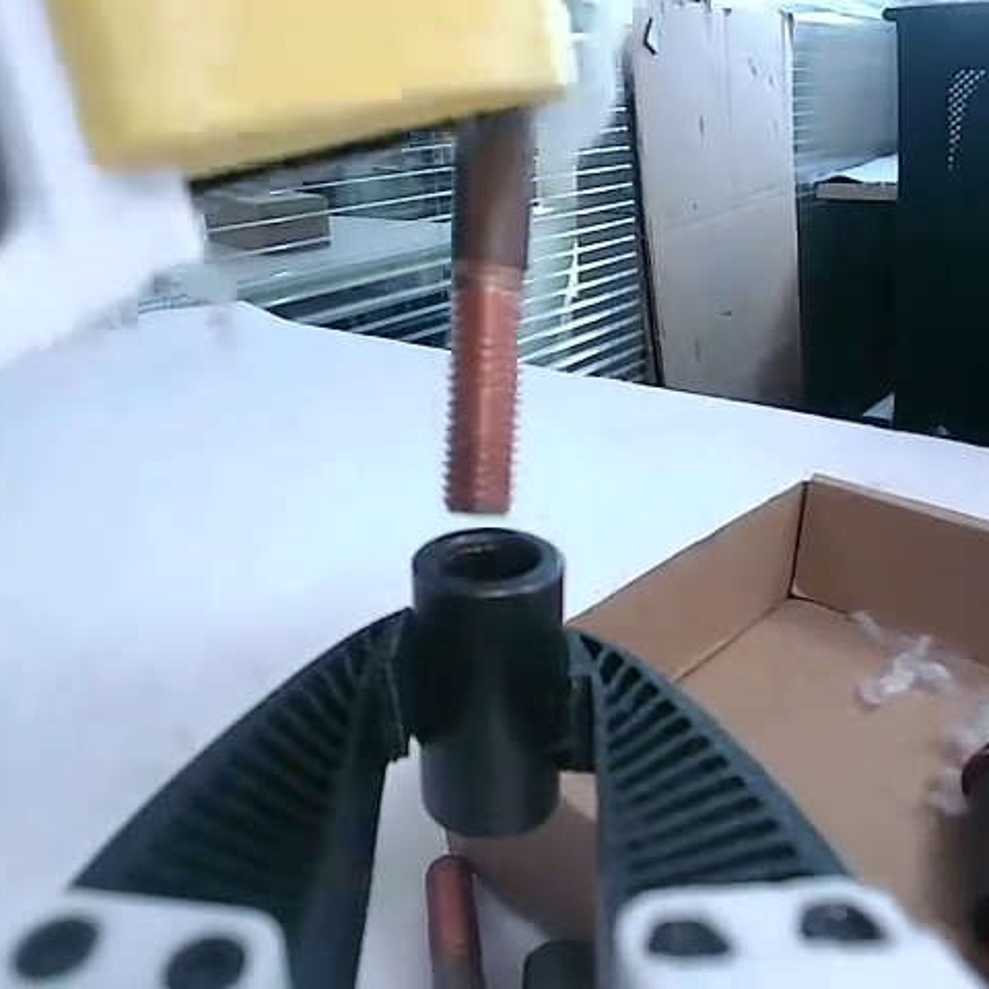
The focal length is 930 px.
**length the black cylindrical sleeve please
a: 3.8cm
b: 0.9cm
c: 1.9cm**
a

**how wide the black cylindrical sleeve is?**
1.9cm

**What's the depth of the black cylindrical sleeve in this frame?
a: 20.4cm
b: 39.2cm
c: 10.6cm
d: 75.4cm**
c

